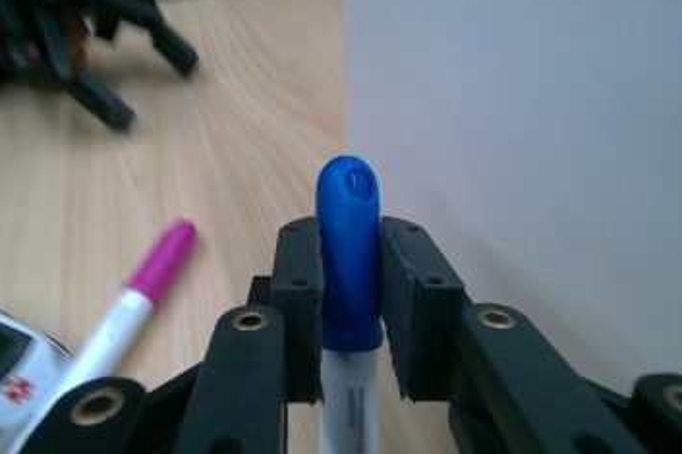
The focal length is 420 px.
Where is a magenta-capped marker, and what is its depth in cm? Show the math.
Position in the image: (153, 275)
Endpoints: (151, 249), (179, 267)
Apparent size = sqrt((179 - 151)^2 + (267 - 249)^2) = 33 px
Physical size ≈ 1.6 cm
Depth = focal length * physical size / apparent size = 420 * 1.6 / 33 = 20.4 cm
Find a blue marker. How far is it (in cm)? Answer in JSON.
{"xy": [346, 199], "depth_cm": 10.1}
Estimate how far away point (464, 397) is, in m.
0.072
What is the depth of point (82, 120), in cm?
30.2
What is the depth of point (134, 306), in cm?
17.6
